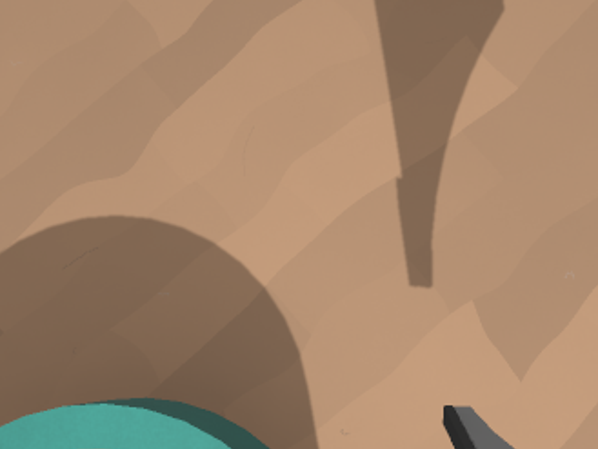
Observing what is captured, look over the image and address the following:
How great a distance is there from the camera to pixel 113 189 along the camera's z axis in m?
0.156

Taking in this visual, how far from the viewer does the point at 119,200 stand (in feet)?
0.508

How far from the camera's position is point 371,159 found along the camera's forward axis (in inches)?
5.95

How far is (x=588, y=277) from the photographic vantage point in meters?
0.140

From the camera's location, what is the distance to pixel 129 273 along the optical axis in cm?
15.1

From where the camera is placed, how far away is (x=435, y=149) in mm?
150

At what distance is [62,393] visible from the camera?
0.479ft
